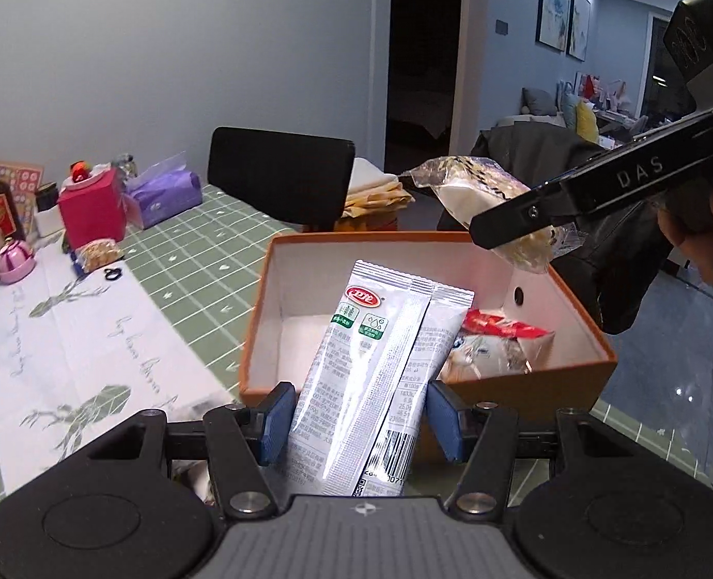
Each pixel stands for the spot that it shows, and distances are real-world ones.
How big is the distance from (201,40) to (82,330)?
0.834m

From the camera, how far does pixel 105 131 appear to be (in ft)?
2.481

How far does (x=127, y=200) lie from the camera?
26.27 inches

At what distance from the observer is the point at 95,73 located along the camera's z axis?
0.662 meters

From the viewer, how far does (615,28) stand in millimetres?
2731

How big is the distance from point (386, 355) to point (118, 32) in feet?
3.349

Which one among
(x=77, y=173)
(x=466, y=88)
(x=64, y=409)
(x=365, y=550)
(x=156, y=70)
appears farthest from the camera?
(x=466, y=88)

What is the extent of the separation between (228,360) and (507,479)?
39.1 cm

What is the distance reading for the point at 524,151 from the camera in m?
0.709

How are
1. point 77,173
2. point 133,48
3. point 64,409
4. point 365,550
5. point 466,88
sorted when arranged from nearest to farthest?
point 365,550
point 64,409
point 77,173
point 133,48
point 466,88

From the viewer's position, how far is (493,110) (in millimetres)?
2224

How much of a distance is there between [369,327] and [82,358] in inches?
17.04

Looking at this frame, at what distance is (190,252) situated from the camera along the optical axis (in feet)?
1.977

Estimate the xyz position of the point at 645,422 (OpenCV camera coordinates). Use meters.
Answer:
(1.120, 0.513, 1.114)

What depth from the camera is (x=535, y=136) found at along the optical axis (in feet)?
2.336

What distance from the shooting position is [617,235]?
61.1 cm

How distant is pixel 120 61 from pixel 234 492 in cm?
104.4

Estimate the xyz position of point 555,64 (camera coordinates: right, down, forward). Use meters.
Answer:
(1.719, -1.971, 2.594)

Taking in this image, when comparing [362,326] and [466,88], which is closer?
[362,326]

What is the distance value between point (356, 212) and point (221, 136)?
1.393ft

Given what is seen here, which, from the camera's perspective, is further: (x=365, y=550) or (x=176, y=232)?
(x=176, y=232)

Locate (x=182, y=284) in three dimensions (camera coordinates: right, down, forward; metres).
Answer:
(-0.257, -0.009, 0.529)
